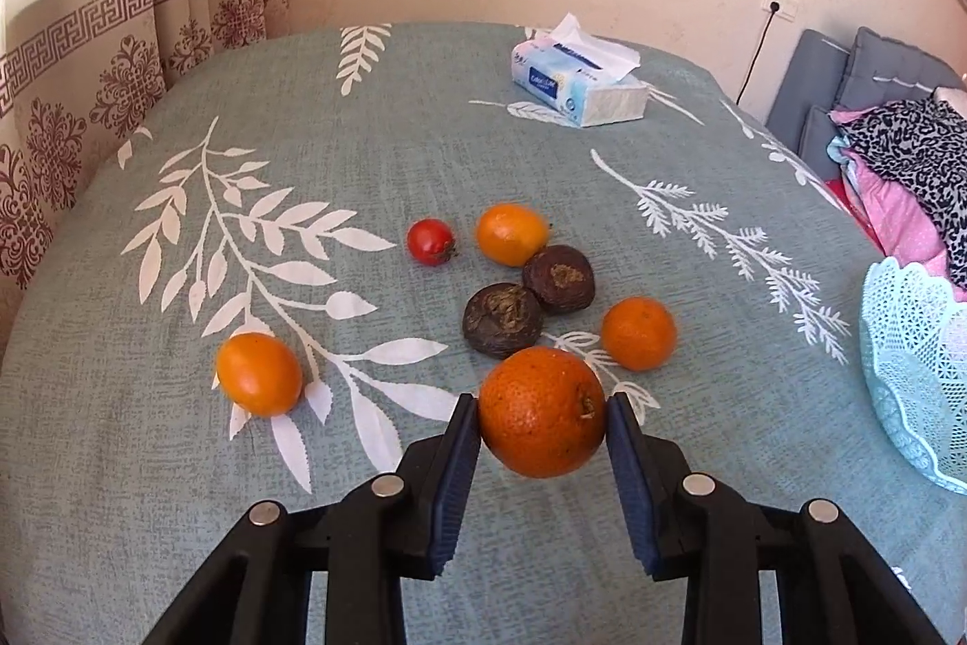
Query: Pulled directly away from the camera, would the red tomato at pixel [430, 241] lead the way ahead of the big orange at pixel [541, 403]?
Result: Yes.
Query: Is it false that the tissue box at pixel [556, 73] is smaller than the red tomato at pixel [430, 241] in real life?
Result: Yes.
